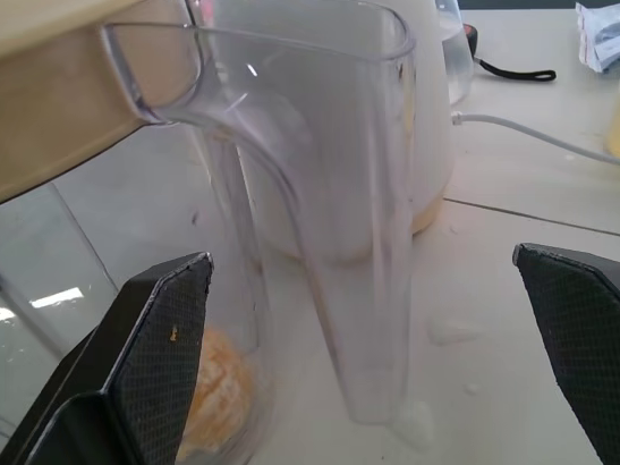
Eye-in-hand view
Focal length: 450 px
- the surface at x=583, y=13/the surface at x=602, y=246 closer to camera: the surface at x=602, y=246
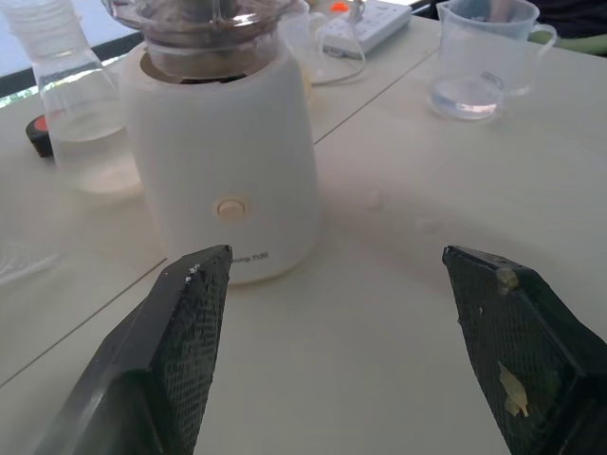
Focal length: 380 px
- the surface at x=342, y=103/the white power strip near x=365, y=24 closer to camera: the surface at x=342, y=103
